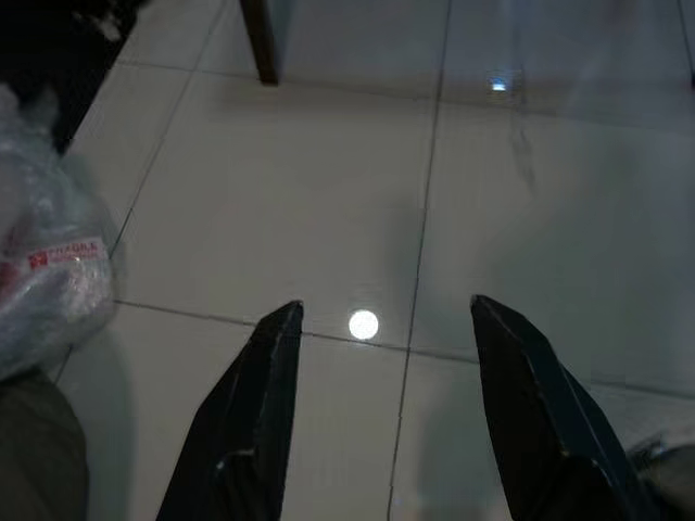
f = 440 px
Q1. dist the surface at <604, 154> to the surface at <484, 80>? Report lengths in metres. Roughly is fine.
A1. 0.31 m

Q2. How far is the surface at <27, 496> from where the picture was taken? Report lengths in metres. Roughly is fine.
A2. 0.59 m

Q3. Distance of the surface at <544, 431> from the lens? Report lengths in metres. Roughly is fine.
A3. 0.07 m

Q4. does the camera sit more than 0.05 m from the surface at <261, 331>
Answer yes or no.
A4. yes

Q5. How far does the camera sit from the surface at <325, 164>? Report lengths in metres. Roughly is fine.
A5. 0.96 m

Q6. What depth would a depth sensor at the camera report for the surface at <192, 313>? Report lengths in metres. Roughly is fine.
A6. 0.85 m

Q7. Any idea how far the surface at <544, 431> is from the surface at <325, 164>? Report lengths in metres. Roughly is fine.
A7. 0.92 m

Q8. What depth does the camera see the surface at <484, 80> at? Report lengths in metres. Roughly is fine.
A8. 1.04 m

